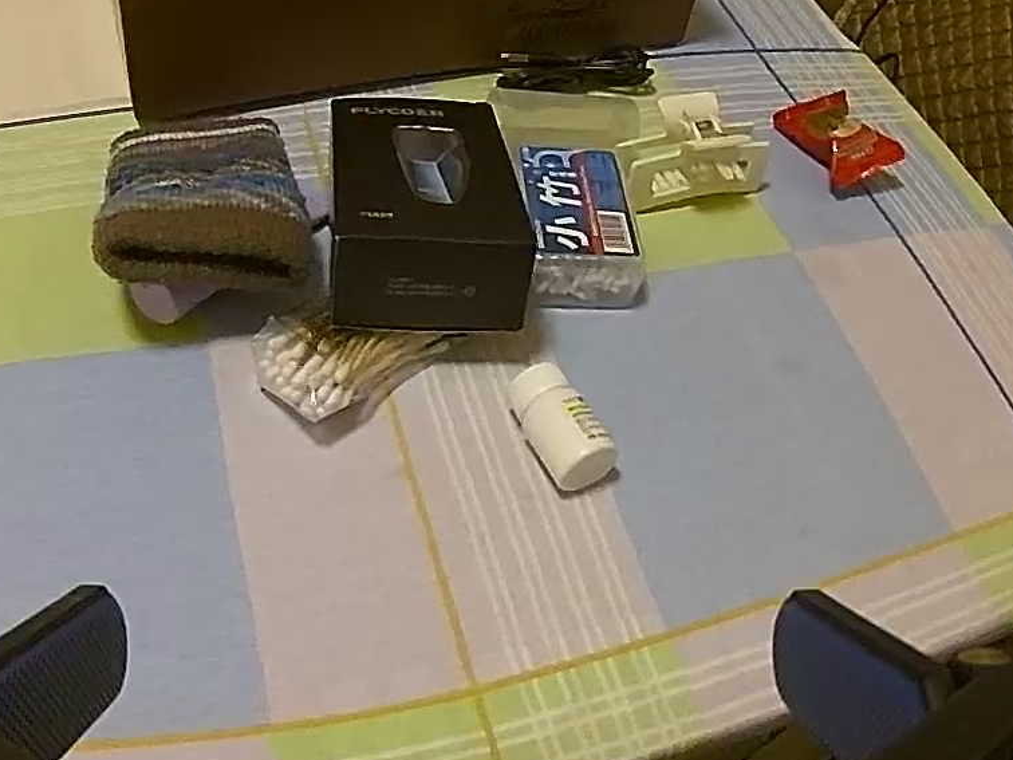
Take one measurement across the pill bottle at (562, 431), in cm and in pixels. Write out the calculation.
Actual size ≈ 5.5 cm
Edges: (521, 370), (598, 483)
Apparent size = √((598 - 521)² + (483 - 370)²) = 137 px
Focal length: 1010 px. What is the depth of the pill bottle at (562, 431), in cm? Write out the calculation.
Distance = focal length × actual size / apparent size = 1010 × 5.5 / 137 = 40.5 cm
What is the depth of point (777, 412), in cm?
41.9
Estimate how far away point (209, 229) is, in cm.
38.2
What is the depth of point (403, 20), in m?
0.500
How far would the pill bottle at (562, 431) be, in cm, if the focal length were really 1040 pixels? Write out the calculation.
Distance = focal length × actual size / apparent size = 1040 × 5.5 / 137 = 41.8 cm
